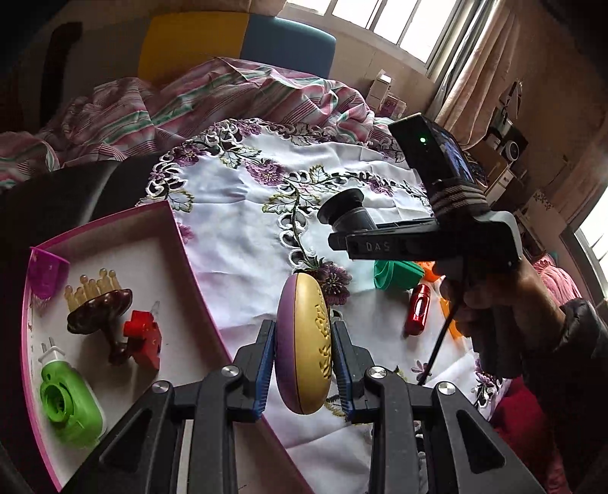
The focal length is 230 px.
- Which direction on screen, down or up, brings the yellow-purple oval case at column 303, row 359 to the white embroidered cloth at column 246, row 187?
(A) down
(B) up
- (B) up
- Does moving the white embroidered cloth at column 246, row 187 to where the yellow-purple oval case at column 303, row 359 is mean moving it farther from the camera or closer to the camera?
(A) closer
(B) farther
- (A) closer
- From this view, does the yellow-purple oval case at column 303, row 359 appear wider than 10 mm?
(A) Yes
(B) No
- (A) Yes
